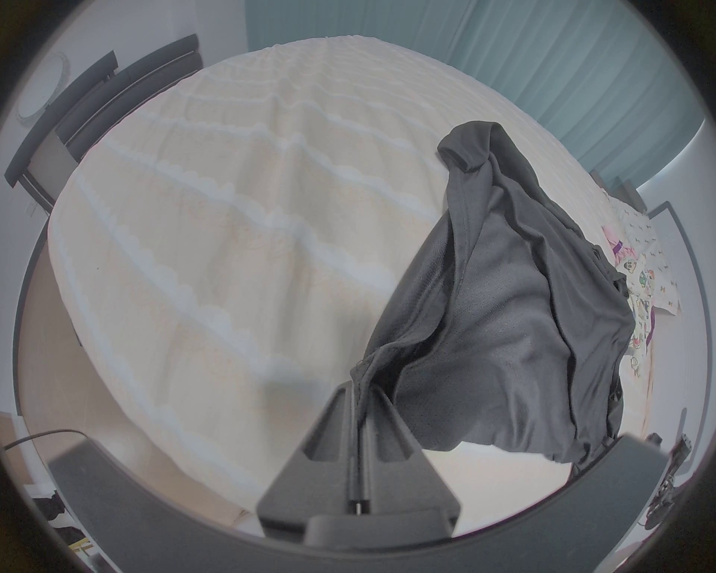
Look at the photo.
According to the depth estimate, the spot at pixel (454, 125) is 0.225 m from the camera.
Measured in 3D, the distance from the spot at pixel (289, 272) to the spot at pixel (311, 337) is 0.042 m.
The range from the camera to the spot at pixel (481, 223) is 0.146 m.
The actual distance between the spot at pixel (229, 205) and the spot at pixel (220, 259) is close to 0.043 m.
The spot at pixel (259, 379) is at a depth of 0.095 m.
